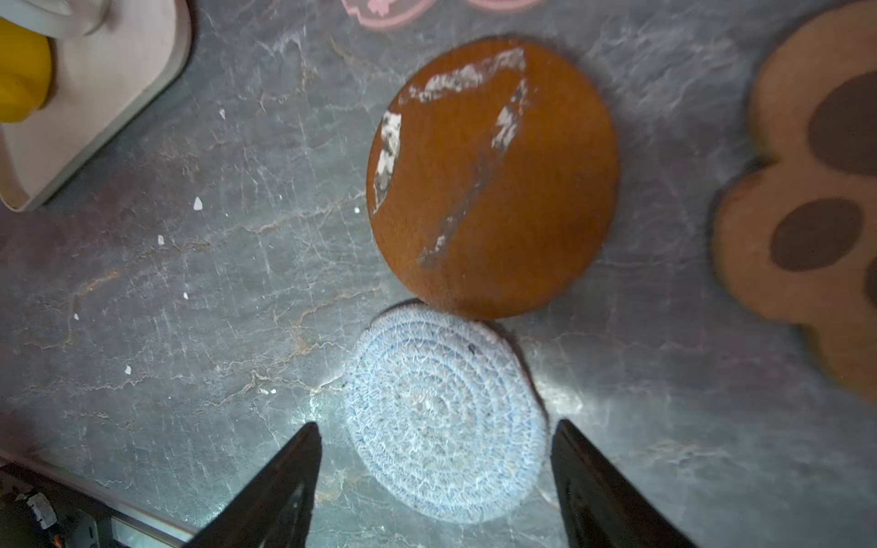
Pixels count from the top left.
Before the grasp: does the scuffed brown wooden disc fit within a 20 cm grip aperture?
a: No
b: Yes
b
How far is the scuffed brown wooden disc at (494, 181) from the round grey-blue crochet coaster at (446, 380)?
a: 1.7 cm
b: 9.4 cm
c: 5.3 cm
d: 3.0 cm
b
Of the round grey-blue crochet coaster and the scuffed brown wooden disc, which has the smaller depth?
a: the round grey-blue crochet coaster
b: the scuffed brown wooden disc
b
